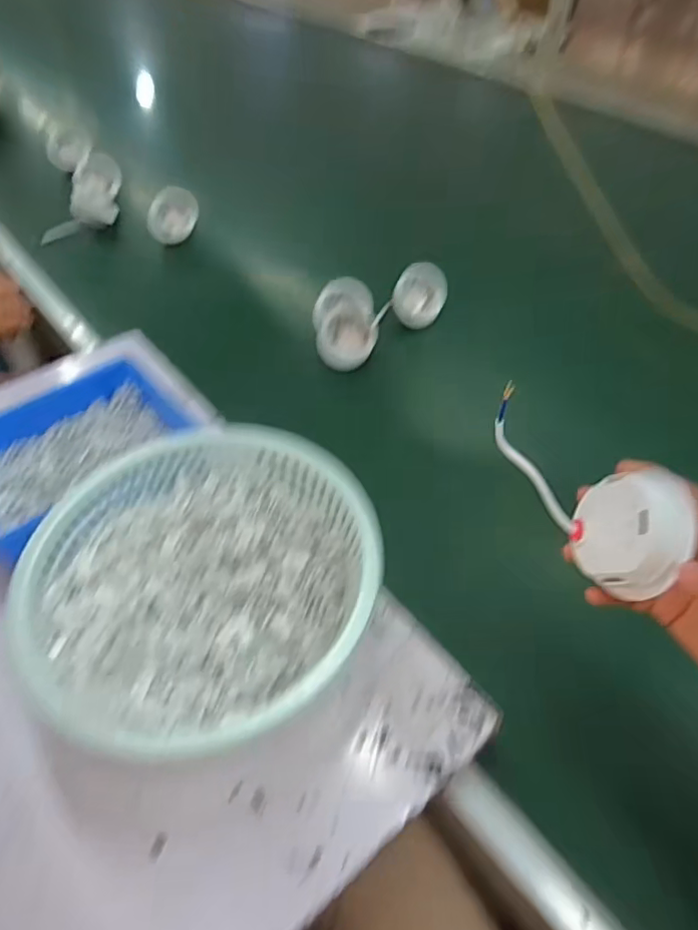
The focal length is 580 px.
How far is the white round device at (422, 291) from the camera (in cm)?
82.2
